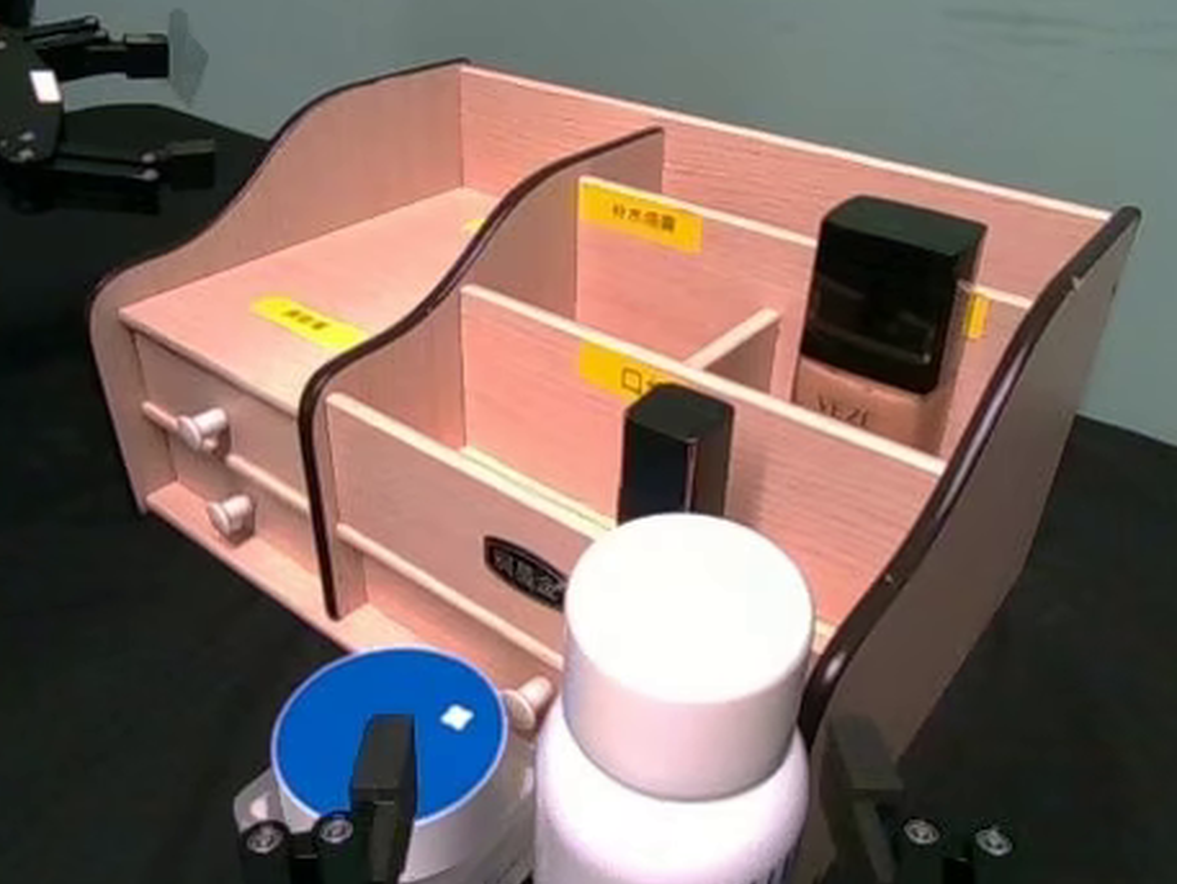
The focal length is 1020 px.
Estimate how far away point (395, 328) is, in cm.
30.8
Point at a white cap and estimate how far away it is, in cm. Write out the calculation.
Pixel: (691, 612)
Opposite edges: (683, 798), (692, 517)
Size in the image = sqrt((692 - 683)**2 + (798 - 517)**2) = 281 px
True size ~ 4.0 cm
Depth = focal length * true size / size in the image = 1020 * 4.0 / 281 = 14.5 cm
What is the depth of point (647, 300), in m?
0.350
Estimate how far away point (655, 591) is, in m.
0.143
